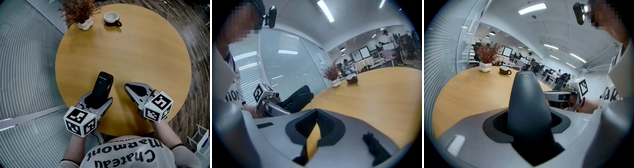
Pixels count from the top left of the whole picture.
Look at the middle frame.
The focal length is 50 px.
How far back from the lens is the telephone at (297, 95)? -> Close to 5.9 in.
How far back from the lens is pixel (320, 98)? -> Close to 18.6 in.
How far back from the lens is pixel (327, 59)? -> Close to 91.2 in.
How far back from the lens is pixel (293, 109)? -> Close to 5.2 in.
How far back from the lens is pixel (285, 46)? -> Close to 26.1 in.
